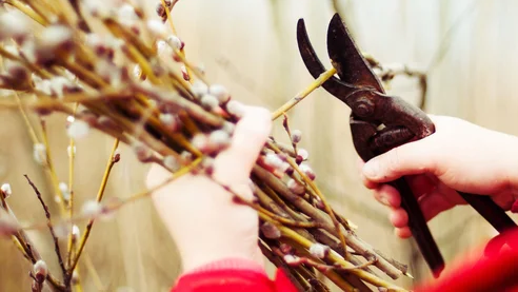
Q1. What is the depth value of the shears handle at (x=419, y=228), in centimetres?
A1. Estimated at 61.4 cm.

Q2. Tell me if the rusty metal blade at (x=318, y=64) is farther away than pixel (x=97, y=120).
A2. yes

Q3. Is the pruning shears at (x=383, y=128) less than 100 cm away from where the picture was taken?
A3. yes

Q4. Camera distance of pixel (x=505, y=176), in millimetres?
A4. Approximately 604 mm.

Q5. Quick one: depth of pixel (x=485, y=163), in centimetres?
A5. About 59.7 cm.

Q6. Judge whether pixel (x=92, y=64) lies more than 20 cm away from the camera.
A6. yes

